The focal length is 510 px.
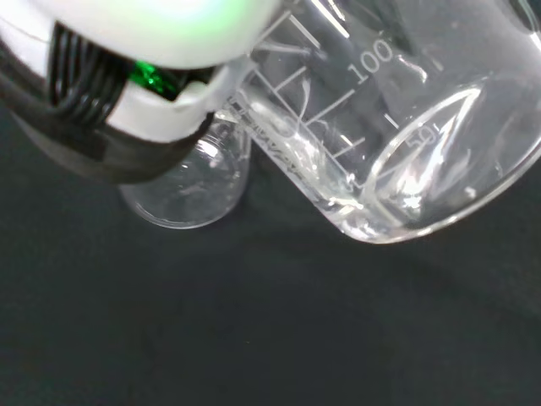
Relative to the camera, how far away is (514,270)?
25.4 cm

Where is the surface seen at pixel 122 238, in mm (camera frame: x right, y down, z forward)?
(-70, 16, 243)

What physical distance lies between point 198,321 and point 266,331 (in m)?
0.031

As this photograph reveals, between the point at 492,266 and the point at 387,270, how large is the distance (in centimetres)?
5.2

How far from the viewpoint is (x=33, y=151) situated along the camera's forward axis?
0.852ft

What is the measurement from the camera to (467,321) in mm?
240

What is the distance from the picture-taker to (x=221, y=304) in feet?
0.765

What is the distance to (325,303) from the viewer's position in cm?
23.7

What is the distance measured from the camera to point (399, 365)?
0.747 feet

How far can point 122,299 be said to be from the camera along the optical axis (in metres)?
0.230

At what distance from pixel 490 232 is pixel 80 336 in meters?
0.200

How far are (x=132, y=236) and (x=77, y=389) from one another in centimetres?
7.0

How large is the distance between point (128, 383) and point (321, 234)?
10.9 cm

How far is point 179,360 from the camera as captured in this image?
220 millimetres

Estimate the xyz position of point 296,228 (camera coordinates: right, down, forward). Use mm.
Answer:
(11, 12, 253)

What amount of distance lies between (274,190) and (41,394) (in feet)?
0.447

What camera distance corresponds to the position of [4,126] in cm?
26.5

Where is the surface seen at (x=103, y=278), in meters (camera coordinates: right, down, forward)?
(-0.076, 0.034, 0.234)
